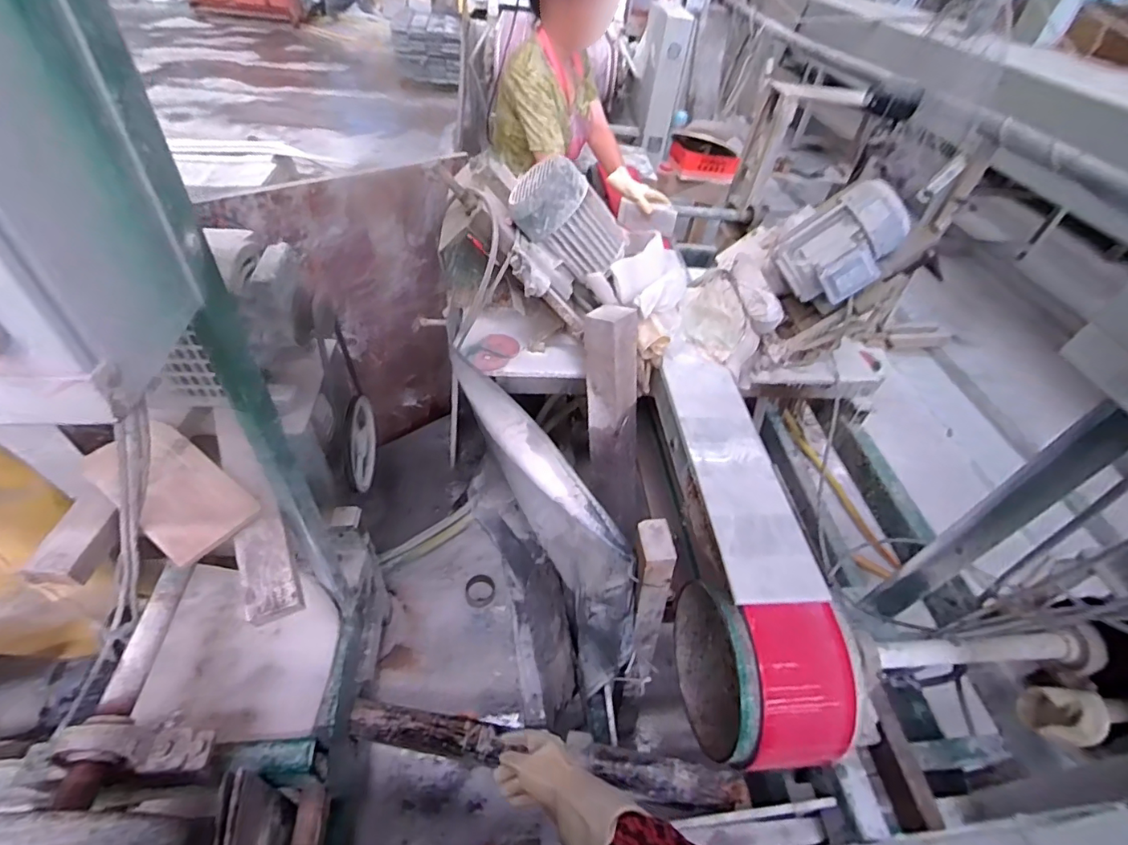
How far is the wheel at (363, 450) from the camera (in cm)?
110.5
